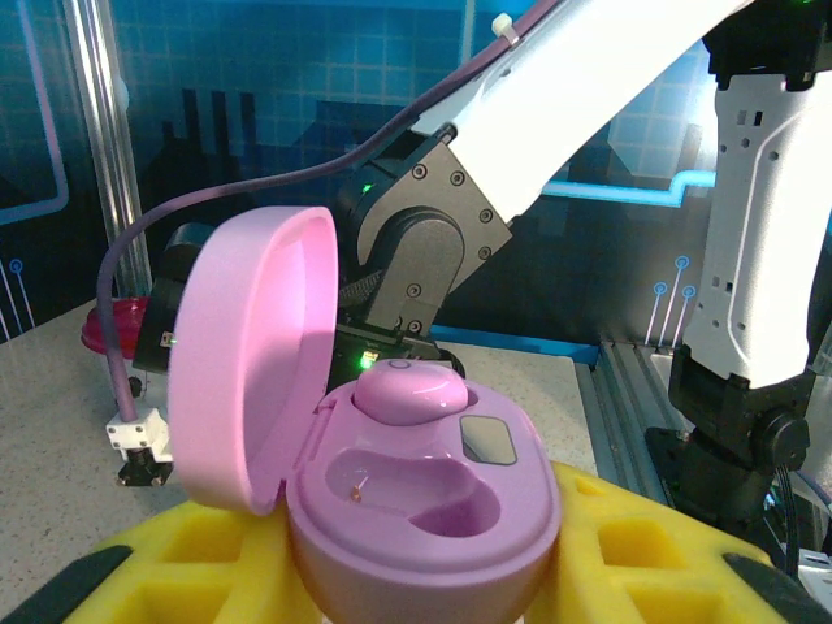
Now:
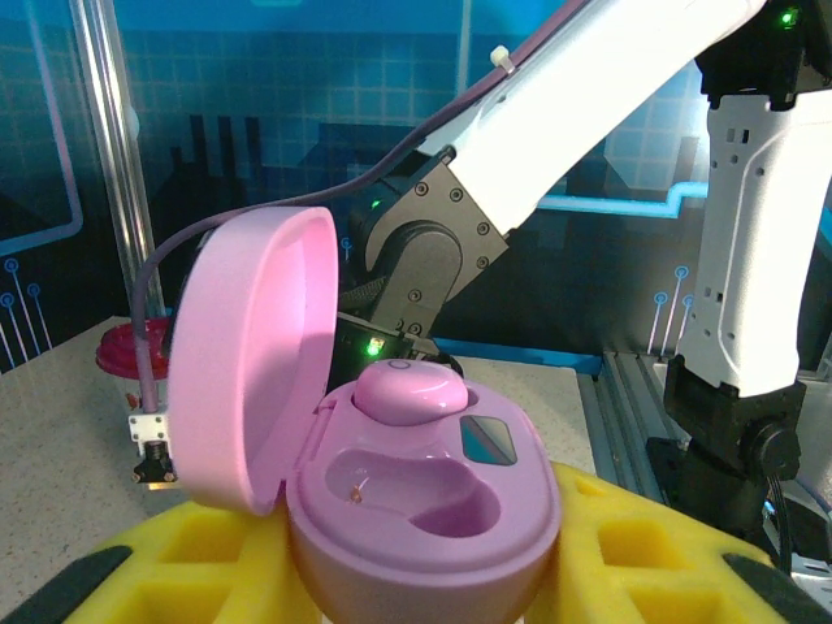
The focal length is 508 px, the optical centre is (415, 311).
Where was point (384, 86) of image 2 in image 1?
[384, 64]
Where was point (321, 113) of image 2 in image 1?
[319, 91]
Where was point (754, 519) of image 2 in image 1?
[756, 510]
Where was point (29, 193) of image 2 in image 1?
[12, 164]
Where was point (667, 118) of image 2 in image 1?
[673, 104]
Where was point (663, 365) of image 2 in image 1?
[662, 356]
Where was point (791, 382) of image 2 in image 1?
[800, 371]
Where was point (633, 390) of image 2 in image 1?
[631, 380]
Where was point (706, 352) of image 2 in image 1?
[714, 343]
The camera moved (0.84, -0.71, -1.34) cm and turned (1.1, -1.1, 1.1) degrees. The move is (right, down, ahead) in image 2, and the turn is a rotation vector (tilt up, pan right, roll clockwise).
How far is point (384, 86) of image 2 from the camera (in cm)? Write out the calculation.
Same point in image 1: (384, 64)
Lens distortion: small
With the camera's turn undone = (384, 64) rotated by (-1.1, 1.1, -1.1) degrees = (389, 77)
Parallax in y = 77 - 86 = -9 px, too small to triangulate
Depth by eye: about 65.6 cm
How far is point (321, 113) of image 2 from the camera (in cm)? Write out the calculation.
Same point in image 1: (319, 91)
Lens distortion: small
With the camera's turn undone = (319, 91) rotated by (-1.1, 1.1, -1.1) degrees = (326, 105)
Parallax in y = 105 - 113 = -8 px, too small to triangulate
Depth by eye: about 68.2 cm
